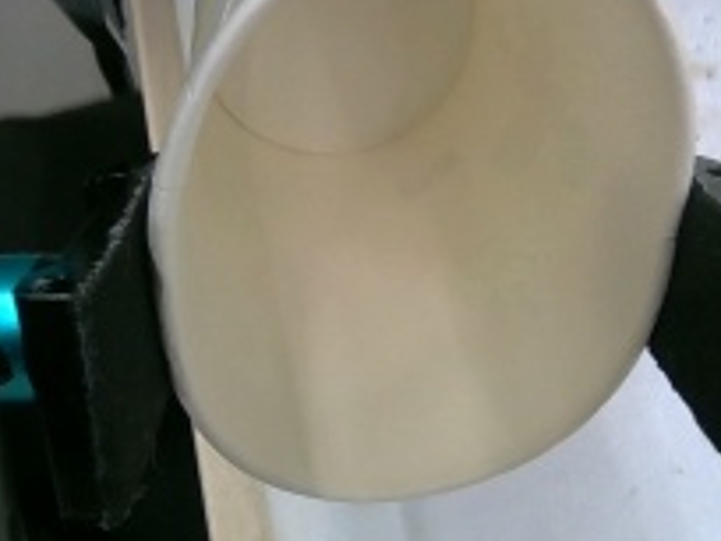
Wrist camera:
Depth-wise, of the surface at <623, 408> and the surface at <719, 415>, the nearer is the surface at <719, 415>.
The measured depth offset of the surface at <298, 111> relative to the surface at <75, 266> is 7.7 centimeters.
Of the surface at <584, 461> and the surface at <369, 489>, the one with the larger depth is the surface at <584, 461>.
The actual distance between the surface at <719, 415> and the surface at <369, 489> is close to 4.3 centimeters.
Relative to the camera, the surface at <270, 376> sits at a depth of 10.2 centimeters.
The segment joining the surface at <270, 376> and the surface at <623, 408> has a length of 14.9 centimeters.
